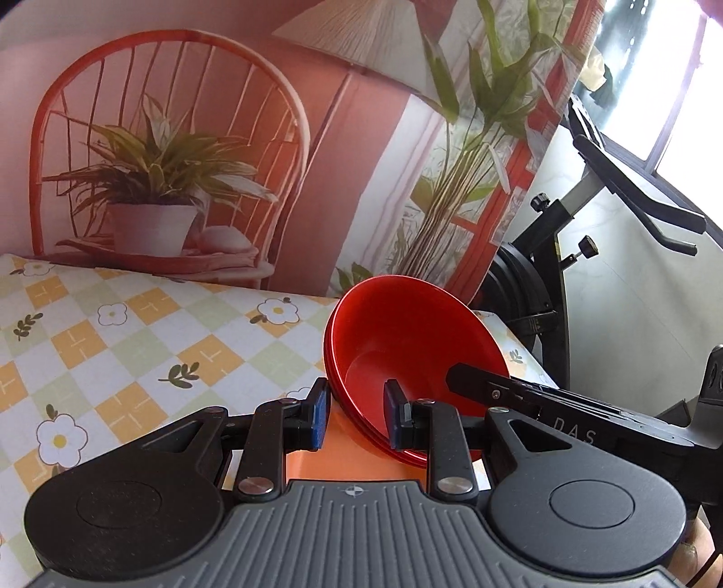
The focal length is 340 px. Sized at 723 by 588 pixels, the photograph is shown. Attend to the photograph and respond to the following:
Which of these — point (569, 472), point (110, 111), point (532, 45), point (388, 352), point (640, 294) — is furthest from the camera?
point (640, 294)

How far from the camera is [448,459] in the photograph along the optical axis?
0.069 metres

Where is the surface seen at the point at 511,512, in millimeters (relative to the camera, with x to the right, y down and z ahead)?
(29, 38, 49)

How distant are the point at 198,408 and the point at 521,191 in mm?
753

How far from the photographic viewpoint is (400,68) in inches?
15.68

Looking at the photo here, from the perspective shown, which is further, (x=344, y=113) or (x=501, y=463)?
(x=344, y=113)

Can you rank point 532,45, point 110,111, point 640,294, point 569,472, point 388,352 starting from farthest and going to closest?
point 640,294
point 532,45
point 110,111
point 388,352
point 569,472

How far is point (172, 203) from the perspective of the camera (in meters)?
0.429

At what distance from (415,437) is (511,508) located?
0.175 feet

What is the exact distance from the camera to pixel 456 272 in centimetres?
76.0

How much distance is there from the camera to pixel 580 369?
36.68 inches

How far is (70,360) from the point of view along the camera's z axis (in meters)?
0.263

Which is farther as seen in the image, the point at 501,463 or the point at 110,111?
the point at 110,111

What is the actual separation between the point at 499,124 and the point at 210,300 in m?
0.588

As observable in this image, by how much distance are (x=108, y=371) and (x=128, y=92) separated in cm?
32.3

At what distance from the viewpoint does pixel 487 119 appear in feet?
1.709

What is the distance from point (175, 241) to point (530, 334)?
811 mm

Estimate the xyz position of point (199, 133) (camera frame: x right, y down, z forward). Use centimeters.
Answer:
(-20.3, -22.5, 36.8)

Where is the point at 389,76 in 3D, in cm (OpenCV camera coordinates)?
(5.0, -32.9, 40.4)

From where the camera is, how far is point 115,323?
0.327m

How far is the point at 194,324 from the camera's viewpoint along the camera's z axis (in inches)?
14.98

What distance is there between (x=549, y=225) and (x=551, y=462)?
85.8 cm
